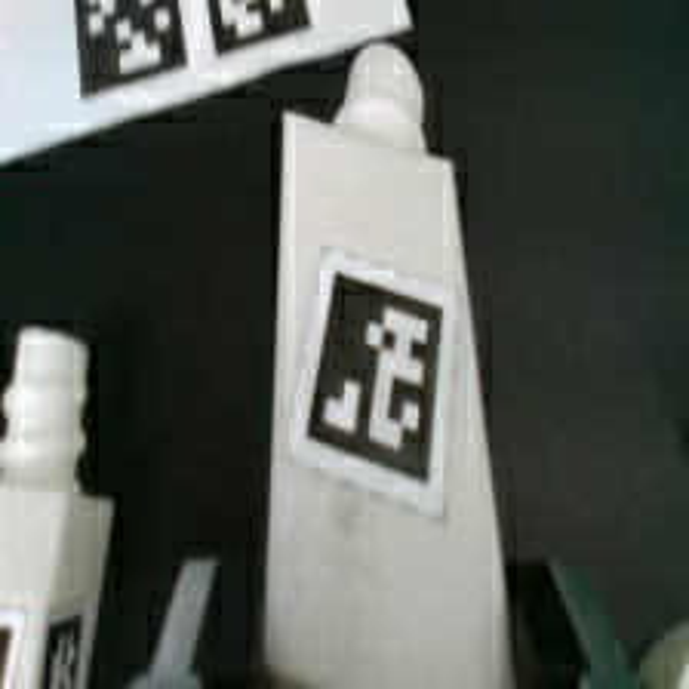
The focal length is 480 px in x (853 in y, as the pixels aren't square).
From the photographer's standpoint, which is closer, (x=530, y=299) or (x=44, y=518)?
(x=44, y=518)

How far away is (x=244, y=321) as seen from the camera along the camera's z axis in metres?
0.198

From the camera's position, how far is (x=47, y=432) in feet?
0.491

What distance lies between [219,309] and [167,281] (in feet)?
0.075

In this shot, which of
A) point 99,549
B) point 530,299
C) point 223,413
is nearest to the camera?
point 99,549

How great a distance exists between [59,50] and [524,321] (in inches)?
8.83

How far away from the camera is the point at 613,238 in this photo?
0.225 m

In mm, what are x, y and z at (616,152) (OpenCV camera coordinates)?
(131, -52, 240)

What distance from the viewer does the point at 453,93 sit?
9.49 inches

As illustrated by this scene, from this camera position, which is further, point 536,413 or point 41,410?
point 536,413

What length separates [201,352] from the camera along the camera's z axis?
7.58 inches

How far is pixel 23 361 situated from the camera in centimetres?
15.5

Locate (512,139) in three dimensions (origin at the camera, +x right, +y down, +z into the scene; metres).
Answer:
(0.079, -0.054, 0.236)

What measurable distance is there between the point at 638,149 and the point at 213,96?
0.207m

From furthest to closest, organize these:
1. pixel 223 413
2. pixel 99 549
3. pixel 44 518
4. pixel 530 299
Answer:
pixel 530 299
pixel 223 413
pixel 99 549
pixel 44 518

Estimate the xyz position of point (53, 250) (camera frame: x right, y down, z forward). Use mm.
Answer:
(-121, -20, 200)

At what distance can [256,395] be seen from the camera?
0.189 metres

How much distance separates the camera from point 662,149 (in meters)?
0.243

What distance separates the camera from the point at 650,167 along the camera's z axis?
23.9 cm

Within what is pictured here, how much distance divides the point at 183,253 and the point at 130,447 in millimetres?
50

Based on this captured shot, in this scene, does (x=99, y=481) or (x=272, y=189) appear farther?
(x=272, y=189)

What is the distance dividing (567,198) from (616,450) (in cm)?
7.1
